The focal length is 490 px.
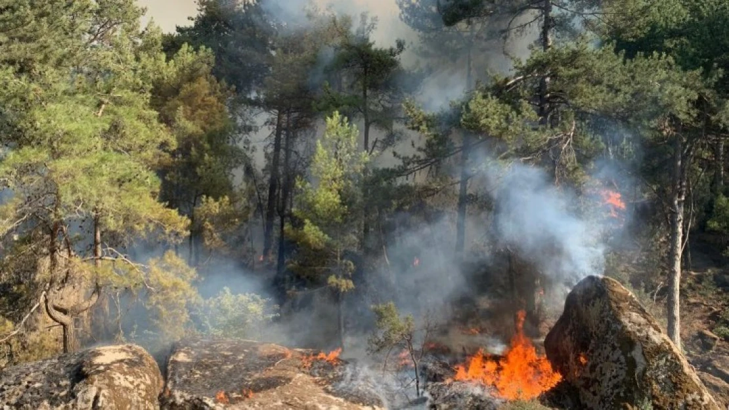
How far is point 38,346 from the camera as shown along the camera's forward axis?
13438 millimetres

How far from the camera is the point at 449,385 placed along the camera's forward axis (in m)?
13.2

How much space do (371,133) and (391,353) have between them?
76.1ft

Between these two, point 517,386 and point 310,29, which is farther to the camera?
point 310,29

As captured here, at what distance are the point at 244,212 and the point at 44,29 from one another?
11.5 metres

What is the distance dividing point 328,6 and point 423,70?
1265 cm

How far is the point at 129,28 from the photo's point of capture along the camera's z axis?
1505cm

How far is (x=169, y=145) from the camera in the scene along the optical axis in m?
18.2

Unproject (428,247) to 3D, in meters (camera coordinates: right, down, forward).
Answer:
(3.42, 2.28, 26.17)

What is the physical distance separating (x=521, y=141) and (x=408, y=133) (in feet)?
61.7

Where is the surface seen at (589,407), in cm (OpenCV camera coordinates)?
(492, 442, 1072)

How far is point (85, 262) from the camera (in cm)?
1354

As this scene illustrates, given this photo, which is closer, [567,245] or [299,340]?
[567,245]

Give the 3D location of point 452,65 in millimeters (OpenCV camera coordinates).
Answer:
(6635, -10458, 36844)

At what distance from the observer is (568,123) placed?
15867mm

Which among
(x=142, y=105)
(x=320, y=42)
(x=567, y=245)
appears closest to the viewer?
(x=142, y=105)

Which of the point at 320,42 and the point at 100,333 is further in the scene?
the point at 320,42

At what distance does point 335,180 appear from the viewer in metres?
19.5

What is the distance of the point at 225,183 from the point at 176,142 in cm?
363

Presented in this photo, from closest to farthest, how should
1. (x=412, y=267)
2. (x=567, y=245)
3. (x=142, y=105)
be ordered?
(x=142, y=105), (x=567, y=245), (x=412, y=267)

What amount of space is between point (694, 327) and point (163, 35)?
89.7 feet

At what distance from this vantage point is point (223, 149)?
21703 millimetres

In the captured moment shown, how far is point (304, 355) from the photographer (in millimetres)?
12688
